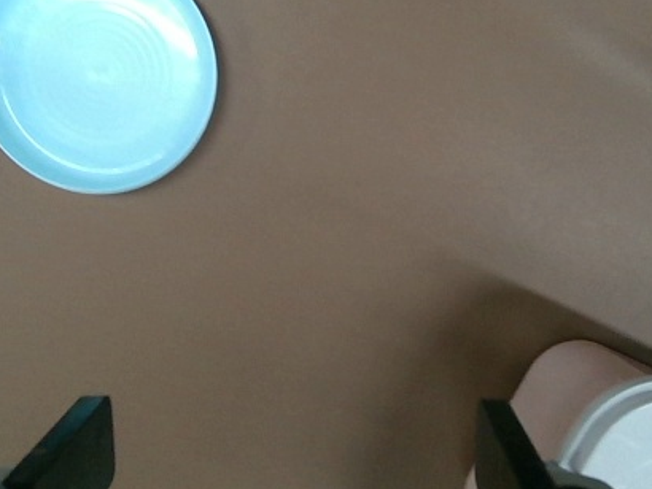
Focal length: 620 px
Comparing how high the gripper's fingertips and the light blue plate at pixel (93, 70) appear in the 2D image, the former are lower.
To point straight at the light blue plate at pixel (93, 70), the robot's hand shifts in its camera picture up.
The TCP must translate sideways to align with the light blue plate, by 176 mm left.
